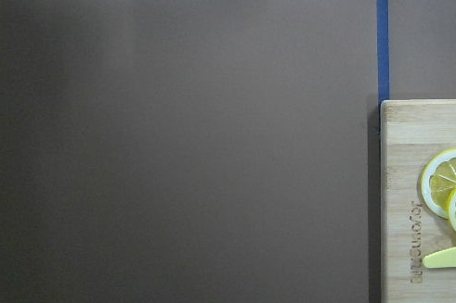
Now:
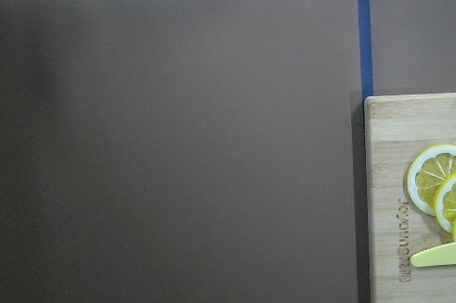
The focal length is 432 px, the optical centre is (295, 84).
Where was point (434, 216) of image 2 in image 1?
[446, 218]
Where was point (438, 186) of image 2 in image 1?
[452, 189]
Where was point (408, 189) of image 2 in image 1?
[421, 191]
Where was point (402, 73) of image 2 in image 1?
[418, 79]
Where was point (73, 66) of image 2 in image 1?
[98, 62]
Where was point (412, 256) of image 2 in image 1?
[424, 257]
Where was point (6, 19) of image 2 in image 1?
[33, 15]
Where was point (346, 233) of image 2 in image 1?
[359, 233]
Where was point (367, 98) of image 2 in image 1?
[383, 102]
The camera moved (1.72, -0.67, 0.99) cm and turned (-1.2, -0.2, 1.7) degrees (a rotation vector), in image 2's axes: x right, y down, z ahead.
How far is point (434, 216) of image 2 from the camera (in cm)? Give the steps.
Same point in image 1: (446, 218)
Lens distortion: small
Without the rotation = (446, 218) rotated by (1.2, 0.2, -1.7) degrees = (451, 204)
Shift in x = 451 - 434 = 17 px
Pixels from centre = 451 - 295 = 156 px
Depth = (focal length × move right - pixels from centre × move ahead) / shift = (432 × 1.72 - 156 × 0.99) / 17 = (743.04 - 154.44) / 17 = 588.6 / 17 = 34.6 cm
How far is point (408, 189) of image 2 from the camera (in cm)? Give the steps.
Same point in image 1: (421, 191)
Lens distortion: small
Without the rotation = (421, 191) rotated by (1.2, 0.2, -1.7) degrees = (425, 178)
Shift in x = 425 - 408 = 17 px
Pixels from centre = 425 - 295 = 130 px
Depth = (focal length × move right - pixels from centre × move ahead) / shift = (432 × 1.72 - 130 × 0.99) / 17 = (743.04 - 128.7) / 17 = 614.34 / 17 = 36.1 cm
